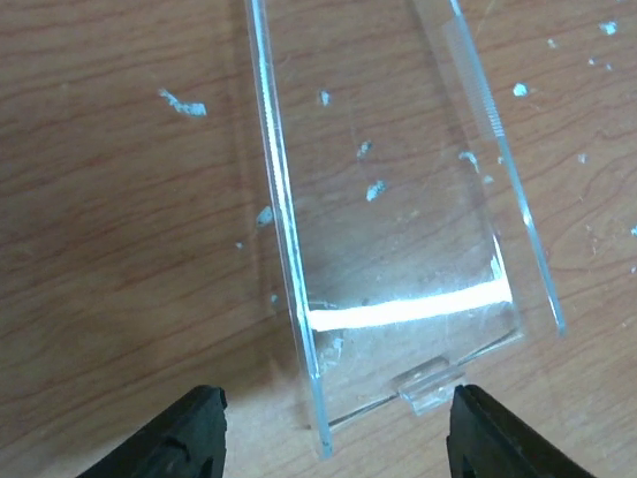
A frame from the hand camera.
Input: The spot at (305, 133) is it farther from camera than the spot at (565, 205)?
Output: no
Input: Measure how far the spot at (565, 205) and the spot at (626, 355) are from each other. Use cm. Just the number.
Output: 7
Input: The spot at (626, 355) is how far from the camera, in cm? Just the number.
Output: 17
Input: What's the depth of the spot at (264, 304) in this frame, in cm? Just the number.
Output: 12
